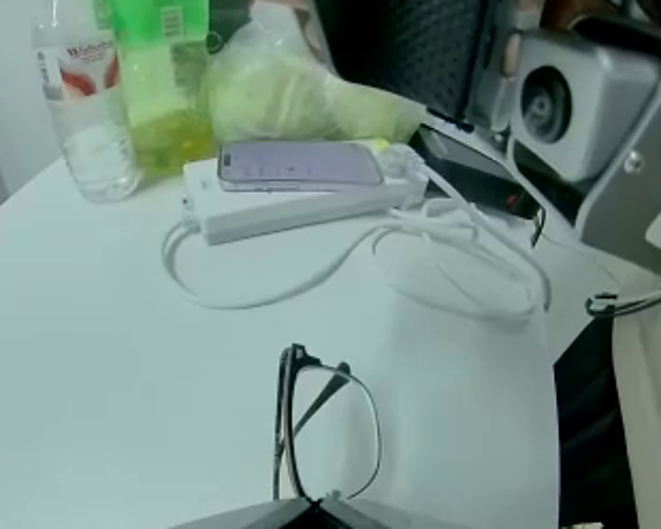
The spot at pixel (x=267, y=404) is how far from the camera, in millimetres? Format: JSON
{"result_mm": 184}
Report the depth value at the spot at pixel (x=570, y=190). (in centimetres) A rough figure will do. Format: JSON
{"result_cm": 8}
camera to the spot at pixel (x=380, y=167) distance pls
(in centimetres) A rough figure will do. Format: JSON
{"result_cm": 32}
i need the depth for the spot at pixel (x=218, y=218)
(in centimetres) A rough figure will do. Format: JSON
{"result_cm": 26}
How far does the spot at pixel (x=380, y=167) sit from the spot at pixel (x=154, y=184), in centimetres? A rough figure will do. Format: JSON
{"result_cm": 23}
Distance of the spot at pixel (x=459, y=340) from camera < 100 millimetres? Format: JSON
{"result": false}
